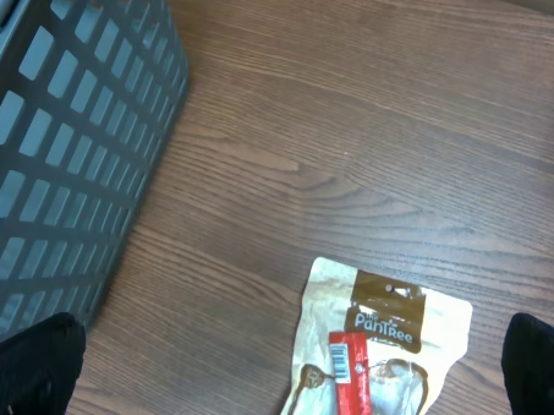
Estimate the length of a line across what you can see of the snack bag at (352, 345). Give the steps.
Physical size: about 14.5 cm
Opposite edges: (296, 335), (452, 364)
Apparent size = sqrt((452 - 296)^2 + (364 - 335)^2) = 159 px
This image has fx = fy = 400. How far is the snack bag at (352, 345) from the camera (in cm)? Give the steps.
Distance = focal length * physical size / apparent size = 400 * 14.5 / 159 = 36.5 cm
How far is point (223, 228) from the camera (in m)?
0.412
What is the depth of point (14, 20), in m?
0.157
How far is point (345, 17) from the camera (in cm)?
44.6
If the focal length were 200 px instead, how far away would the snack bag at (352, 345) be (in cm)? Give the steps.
Distance = focal length * physical size / apparent size = 200 * 14.5 / 159 = 18.2 cm
